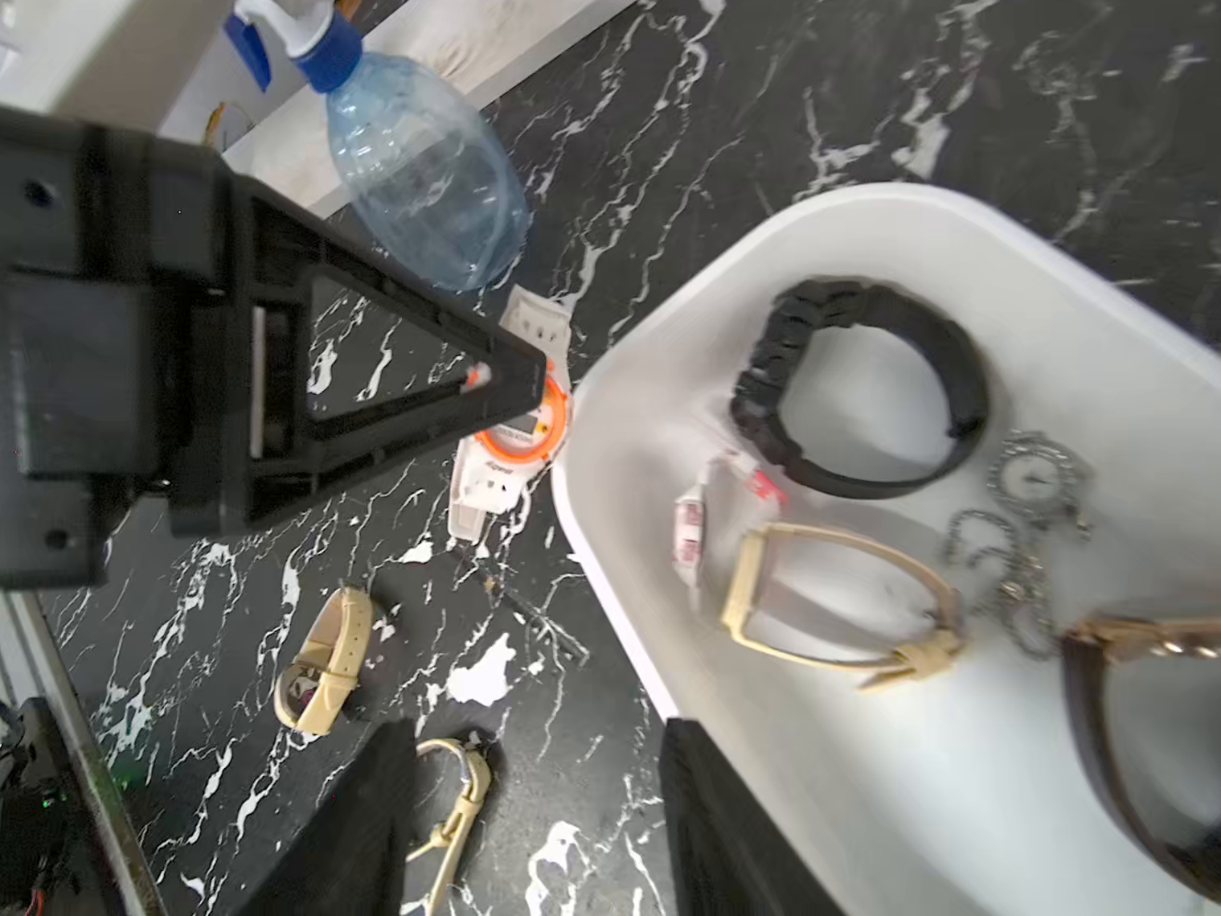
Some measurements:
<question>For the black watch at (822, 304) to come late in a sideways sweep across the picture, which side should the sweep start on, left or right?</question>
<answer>Left.</answer>
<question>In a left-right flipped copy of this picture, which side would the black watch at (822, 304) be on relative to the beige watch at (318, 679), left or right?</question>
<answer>Left.</answer>
